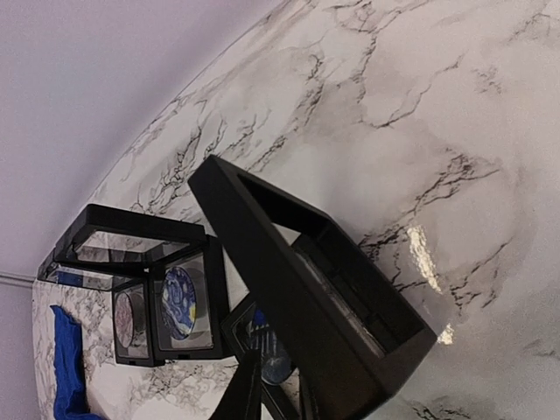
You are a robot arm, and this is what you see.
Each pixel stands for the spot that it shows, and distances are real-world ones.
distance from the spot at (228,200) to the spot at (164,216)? 17.0 cm.
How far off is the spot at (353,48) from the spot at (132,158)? 24.3 cm.
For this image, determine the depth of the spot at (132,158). 29.1 cm.
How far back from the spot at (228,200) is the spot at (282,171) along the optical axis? 9.0 cm.
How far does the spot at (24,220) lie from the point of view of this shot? 42.8 cm.
